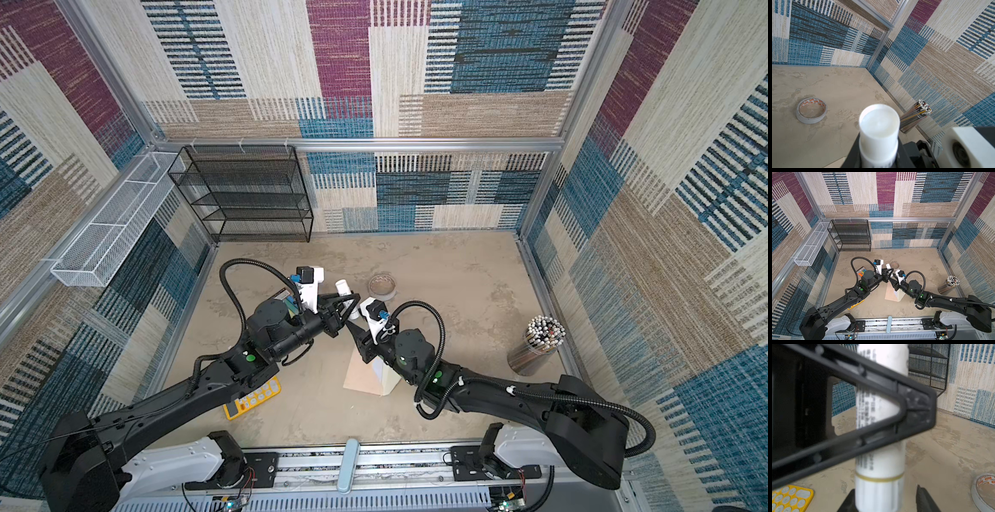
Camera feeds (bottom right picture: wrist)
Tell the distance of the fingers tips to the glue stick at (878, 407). ~6.2 cm.
